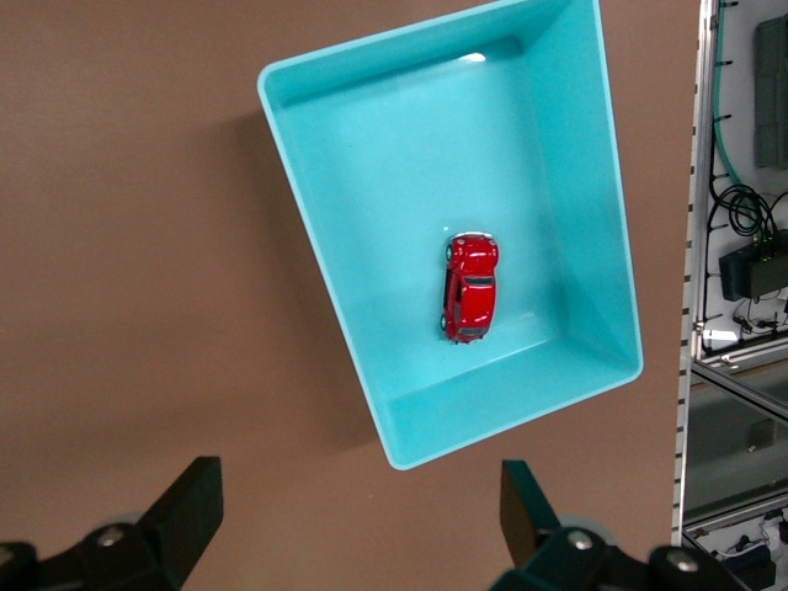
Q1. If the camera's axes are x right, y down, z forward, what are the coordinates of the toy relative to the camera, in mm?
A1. (69, -42, 441)

